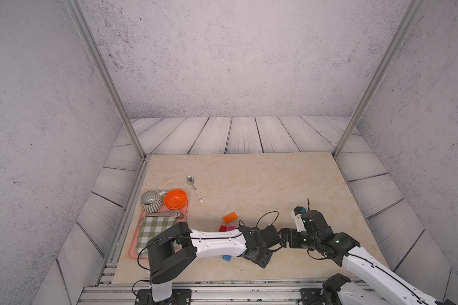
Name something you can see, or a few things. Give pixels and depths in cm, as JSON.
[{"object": "grey ribbed cup", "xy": [151, 201], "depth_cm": 101.5}, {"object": "orange plastic bowl", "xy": [175, 199], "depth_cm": 99.9}]
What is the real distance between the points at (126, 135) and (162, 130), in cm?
19.6
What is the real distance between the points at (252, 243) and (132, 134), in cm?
90.3
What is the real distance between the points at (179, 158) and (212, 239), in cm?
80.3
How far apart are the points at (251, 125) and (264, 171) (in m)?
0.263
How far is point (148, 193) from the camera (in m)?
0.990
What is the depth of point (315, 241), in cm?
62.5
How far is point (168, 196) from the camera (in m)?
0.986
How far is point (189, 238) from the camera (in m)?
0.481
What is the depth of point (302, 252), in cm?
86.3
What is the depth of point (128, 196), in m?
1.108
